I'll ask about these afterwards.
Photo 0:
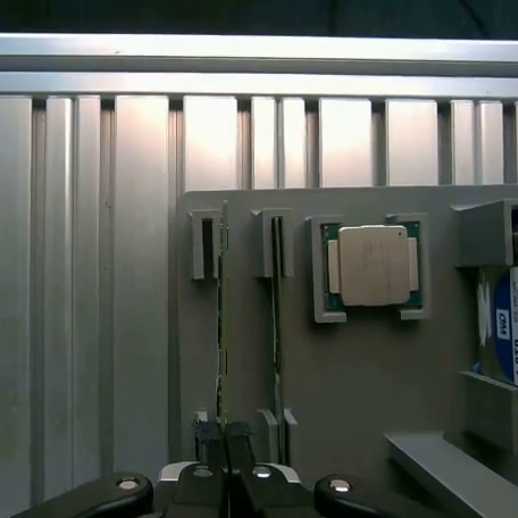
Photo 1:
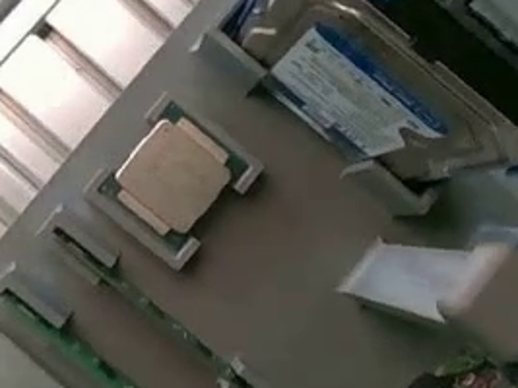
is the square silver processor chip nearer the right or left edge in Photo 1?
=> left
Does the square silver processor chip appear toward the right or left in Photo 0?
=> right
